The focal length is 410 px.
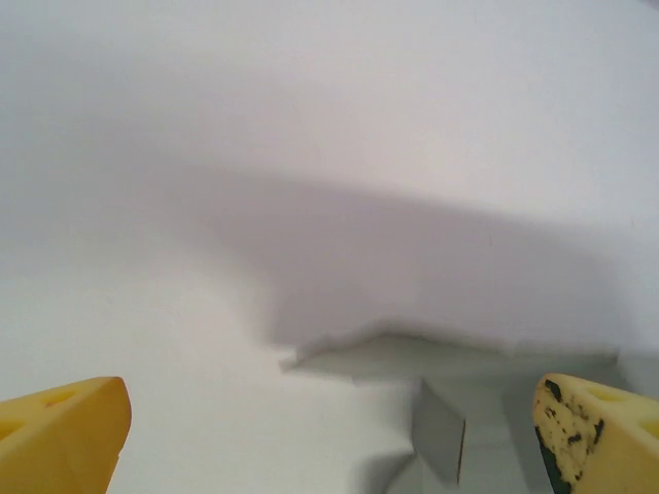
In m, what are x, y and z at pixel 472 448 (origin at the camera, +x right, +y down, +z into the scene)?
(0.087, 0.119, 0.238)

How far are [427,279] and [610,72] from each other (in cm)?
32.8

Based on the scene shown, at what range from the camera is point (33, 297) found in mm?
164

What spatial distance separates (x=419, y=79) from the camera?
283 millimetres

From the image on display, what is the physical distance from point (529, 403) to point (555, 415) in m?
0.211

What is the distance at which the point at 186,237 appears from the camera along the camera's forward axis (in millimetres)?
194

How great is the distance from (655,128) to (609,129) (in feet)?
0.276

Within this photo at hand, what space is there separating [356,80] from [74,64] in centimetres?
15.7

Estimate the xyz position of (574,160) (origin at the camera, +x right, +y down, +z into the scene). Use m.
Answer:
(0.211, -0.074, 0.341)

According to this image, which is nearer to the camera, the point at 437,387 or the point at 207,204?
the point at 207,204

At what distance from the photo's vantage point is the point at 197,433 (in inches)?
7.03

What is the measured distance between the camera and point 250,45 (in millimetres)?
231

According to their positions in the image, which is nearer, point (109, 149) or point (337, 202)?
point (109, 149)

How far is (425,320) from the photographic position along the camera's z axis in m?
0.243

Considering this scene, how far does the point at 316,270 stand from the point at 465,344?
0.109 metres

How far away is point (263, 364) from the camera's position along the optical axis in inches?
7.76

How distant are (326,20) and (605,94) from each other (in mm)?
297

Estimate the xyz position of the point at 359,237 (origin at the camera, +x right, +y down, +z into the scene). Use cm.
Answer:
(2.0, -0.6, 23.5)

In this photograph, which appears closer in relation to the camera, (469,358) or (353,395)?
(353,395)

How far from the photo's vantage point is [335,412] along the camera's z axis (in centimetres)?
20.7

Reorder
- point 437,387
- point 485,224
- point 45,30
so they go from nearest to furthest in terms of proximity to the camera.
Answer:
point 45,30 < point 437,387 < point 485,224

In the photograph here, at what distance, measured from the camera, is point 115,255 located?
18.0 centimetres

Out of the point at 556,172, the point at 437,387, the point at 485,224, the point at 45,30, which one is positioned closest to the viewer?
the point at 45,30
